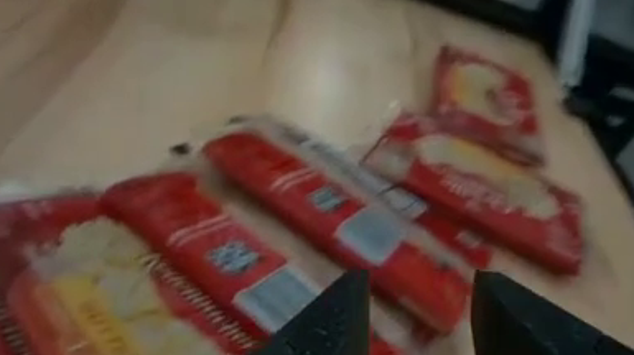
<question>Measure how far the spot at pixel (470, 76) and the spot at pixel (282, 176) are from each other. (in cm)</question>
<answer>30.2 cm</answer>
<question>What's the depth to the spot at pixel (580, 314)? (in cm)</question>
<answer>32.5 cm</answer>
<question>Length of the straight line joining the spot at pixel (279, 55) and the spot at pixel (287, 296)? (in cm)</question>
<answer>27.5 cm</answer>
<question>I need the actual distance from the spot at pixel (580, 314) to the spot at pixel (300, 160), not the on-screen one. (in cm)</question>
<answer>20.5 cm</answer>
